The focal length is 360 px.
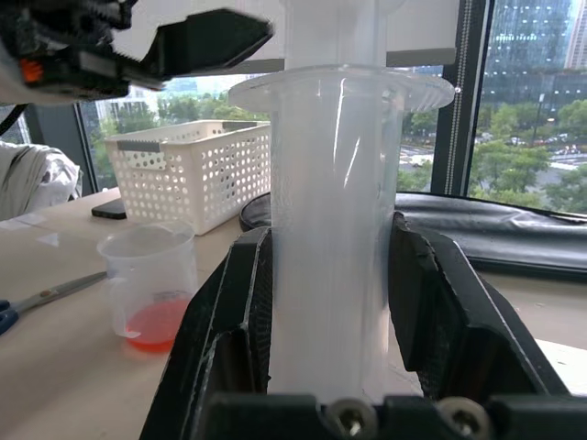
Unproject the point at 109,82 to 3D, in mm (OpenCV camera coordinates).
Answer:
(-88, -68, 175)

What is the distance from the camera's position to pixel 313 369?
0.308 ft

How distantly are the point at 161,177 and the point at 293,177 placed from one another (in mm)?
421

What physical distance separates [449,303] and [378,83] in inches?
2.02

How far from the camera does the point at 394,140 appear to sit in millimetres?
91

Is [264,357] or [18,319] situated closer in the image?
[264,357]

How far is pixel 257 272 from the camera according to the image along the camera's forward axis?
7.7 cm

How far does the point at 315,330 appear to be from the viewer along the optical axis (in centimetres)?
9.2

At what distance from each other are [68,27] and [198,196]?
31.1 centimetres

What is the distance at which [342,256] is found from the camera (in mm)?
89

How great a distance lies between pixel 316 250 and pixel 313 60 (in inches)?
1.87

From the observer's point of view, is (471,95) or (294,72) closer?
(294,72)

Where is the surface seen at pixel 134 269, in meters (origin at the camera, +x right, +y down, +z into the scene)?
(-0.114, 0.037, 0.266)

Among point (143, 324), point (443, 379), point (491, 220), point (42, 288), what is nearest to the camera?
point (443, 379)

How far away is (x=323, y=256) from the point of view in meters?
0.09

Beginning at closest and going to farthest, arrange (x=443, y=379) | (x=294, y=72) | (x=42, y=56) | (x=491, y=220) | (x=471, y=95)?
(x=443, y=379) → (x=294, y=72) → (x=42, y=56) → (x=491, y=220) → (x=471, y=95)

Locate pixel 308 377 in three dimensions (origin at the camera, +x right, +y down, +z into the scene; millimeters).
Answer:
(5, 41, 95)

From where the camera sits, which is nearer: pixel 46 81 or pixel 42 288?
pixel 46 81

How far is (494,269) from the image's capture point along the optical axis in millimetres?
393

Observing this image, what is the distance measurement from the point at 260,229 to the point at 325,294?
0.082ft

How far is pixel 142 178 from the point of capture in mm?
490

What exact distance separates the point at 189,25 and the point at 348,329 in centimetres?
16.9

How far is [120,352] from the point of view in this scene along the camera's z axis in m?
0.29
